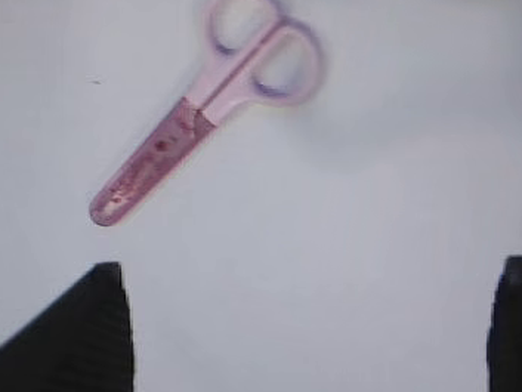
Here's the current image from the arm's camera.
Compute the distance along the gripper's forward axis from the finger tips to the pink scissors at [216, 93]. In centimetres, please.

About 17.4 centimetres, forward only.

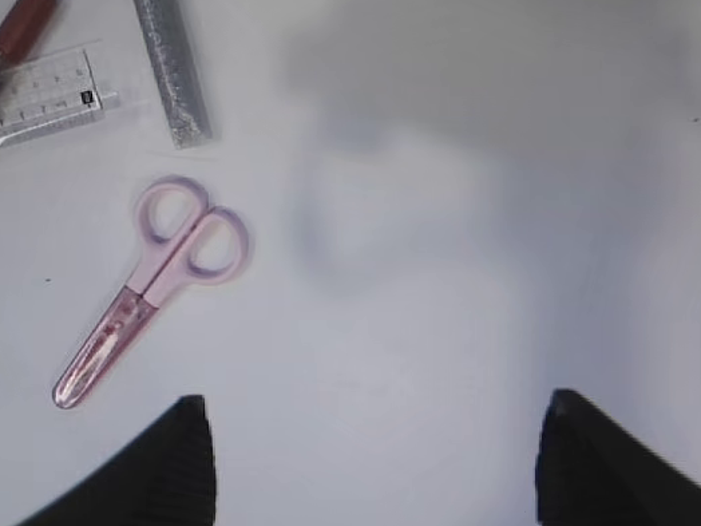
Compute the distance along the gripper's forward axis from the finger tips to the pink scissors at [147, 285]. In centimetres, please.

About 17.3 centimetres, forward only.

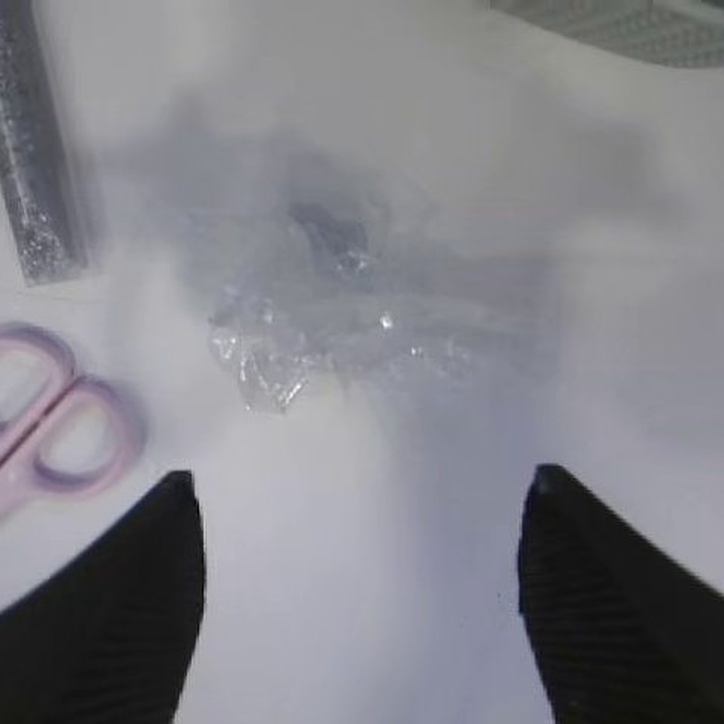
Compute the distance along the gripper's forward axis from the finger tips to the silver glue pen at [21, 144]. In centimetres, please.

About 9.7 centimetres, forward only.

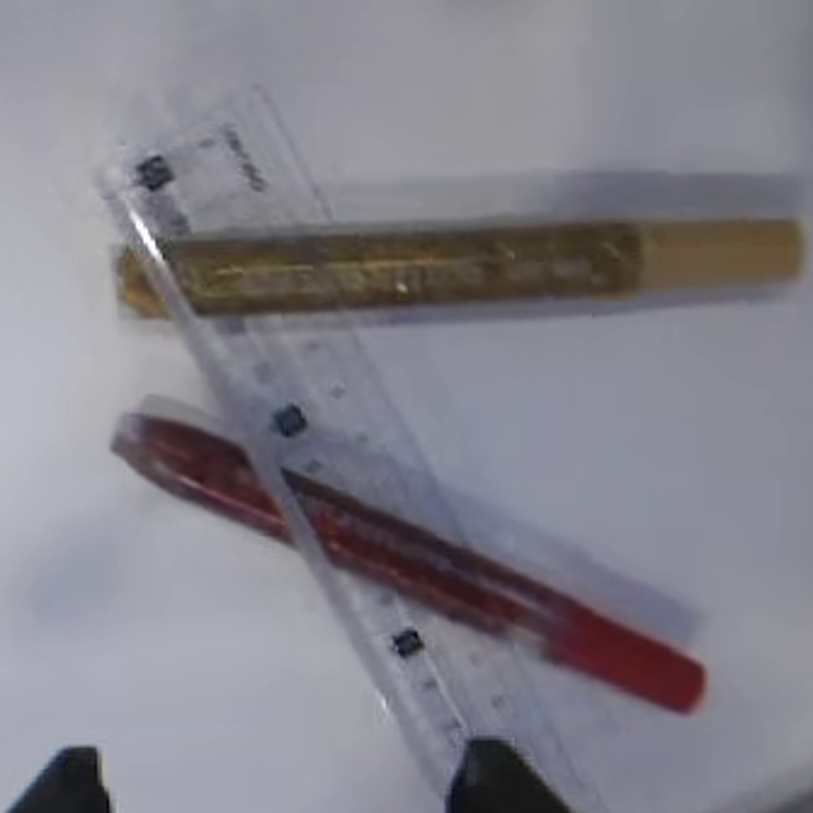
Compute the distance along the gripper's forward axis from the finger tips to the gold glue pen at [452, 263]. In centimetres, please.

About 12.6 centimetres, forward only.

